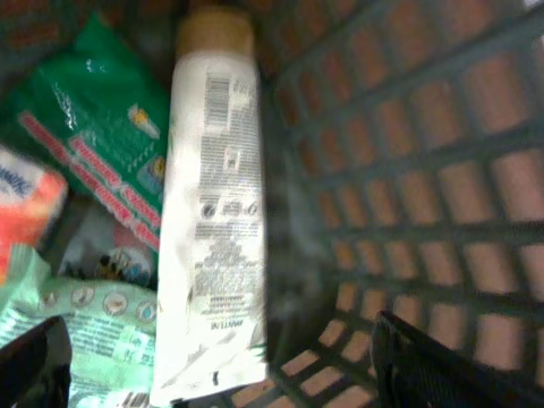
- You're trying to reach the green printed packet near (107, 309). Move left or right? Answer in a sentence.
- The green printed packet near (107, 309) lies to the gripper's left.
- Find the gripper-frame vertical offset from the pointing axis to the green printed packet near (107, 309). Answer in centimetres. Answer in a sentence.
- For the arm to point straight at the green printed packet near (107, 309), its up/down shift in gripper coordinates is 6.0 cm down.
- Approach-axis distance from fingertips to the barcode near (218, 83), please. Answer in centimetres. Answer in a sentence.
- The approach-axis offset between the TCP and the barcode near (218, 83) is 13.6 cm.
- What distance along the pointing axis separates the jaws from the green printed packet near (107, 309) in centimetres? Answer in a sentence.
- For the fingertips to be even with the green printed packet near (107, 309), the arm must advance 7.5 cm.
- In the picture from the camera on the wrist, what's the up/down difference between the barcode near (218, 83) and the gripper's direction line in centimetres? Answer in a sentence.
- Seen from the wrist camera, the barcode near (218, 83) sits off the gripper axis vertically, at 4.4 cm up.
